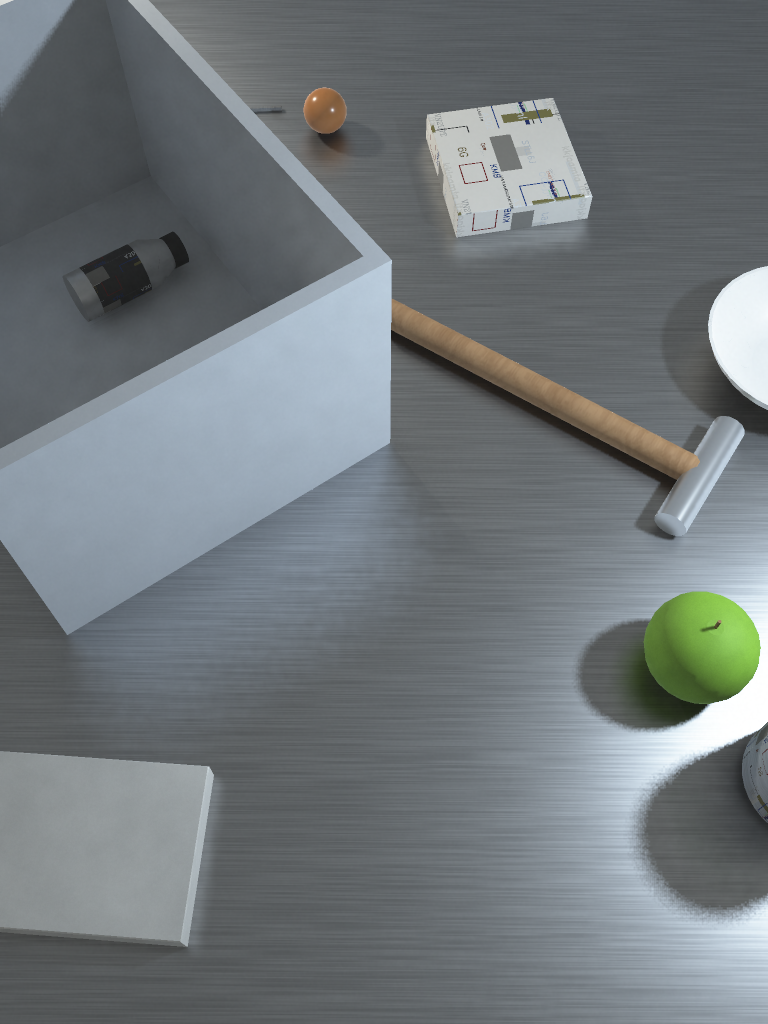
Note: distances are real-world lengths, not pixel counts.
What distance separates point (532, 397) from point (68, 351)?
0.407m

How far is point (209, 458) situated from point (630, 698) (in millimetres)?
351

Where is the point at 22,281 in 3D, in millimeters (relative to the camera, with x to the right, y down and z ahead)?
(-332, -211, 951)

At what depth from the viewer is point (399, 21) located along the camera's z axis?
44.64 inches

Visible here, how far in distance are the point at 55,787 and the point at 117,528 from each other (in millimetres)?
181

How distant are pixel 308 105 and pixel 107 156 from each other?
0.203 m

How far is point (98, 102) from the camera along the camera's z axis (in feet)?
3.016

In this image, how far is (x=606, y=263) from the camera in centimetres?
96.5

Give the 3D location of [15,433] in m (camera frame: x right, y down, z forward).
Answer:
(-0.309, -0.066, 0.870)

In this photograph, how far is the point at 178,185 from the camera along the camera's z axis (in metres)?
0.953

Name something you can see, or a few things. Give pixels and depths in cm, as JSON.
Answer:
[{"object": "box", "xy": [507, 167], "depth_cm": 98.4}, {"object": "ball", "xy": [325, 110], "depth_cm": 101.4}]

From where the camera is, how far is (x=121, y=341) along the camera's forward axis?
0.917m

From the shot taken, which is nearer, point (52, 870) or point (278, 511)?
point (52, 870)

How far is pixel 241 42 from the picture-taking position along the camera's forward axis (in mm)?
1117

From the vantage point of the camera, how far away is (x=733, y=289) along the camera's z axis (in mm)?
902

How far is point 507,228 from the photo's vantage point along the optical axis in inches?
38.68

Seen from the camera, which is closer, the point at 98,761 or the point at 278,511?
the point at 98,761

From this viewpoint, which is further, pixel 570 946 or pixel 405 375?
pixel 405 375
